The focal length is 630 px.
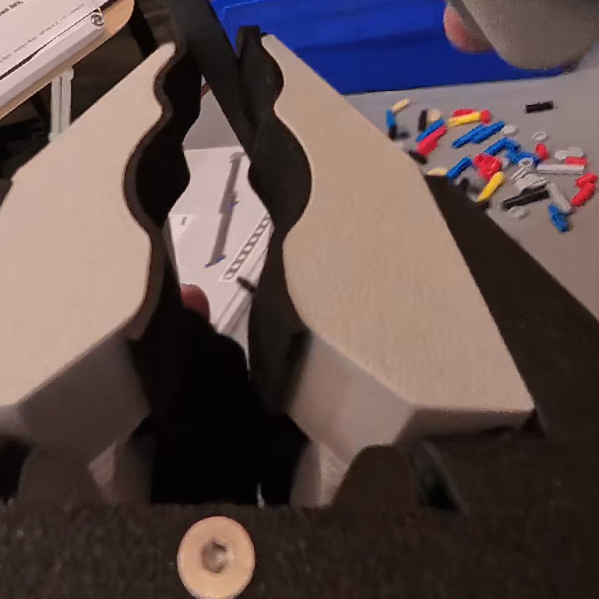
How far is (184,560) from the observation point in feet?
0.19

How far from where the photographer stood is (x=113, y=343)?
0.239 ft

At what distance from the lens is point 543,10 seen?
0.379 feet

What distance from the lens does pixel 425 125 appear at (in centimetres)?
42.6

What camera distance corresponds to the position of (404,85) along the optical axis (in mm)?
473

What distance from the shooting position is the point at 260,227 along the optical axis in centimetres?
41.0

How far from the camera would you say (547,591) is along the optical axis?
0.06m

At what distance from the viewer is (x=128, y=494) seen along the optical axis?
0.348 feet
